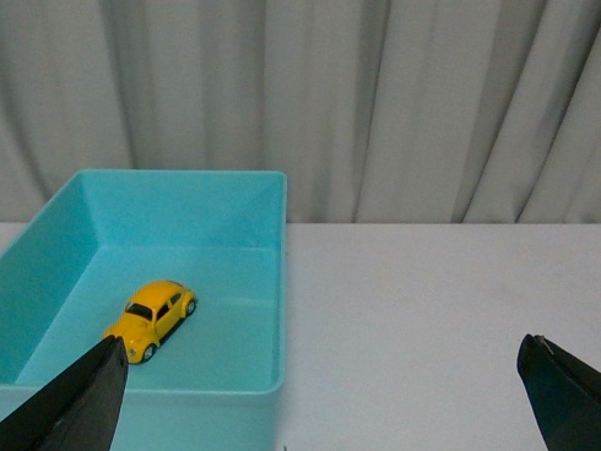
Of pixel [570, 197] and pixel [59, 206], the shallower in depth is pixel [59, 206].
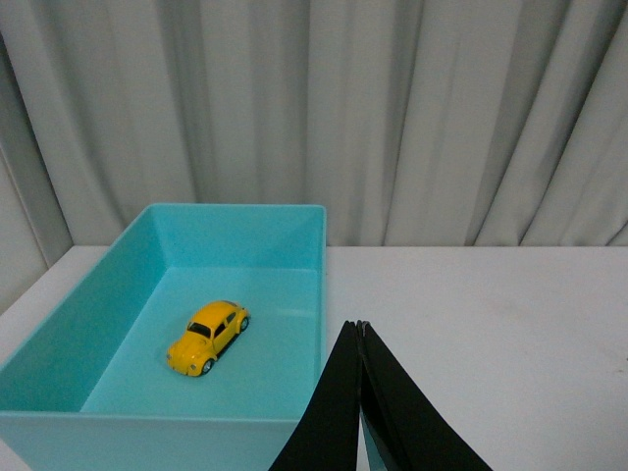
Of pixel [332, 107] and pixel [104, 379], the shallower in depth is pixel [104, 379].
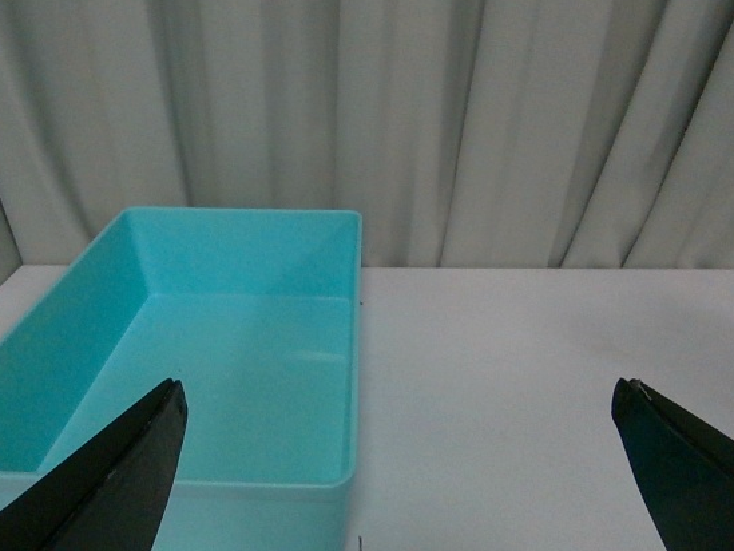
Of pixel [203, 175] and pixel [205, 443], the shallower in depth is pixel [205, 443].
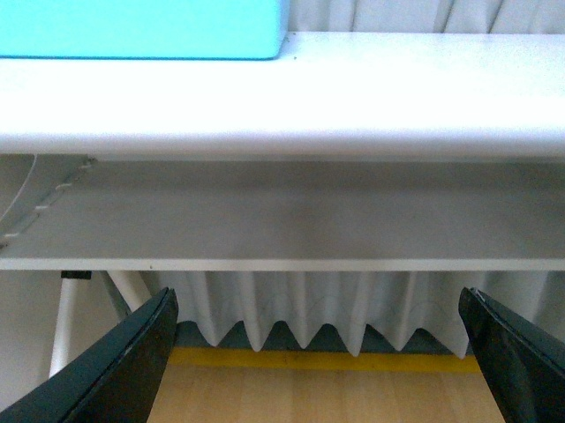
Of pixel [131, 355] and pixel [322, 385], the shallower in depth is pixel [131, 355].
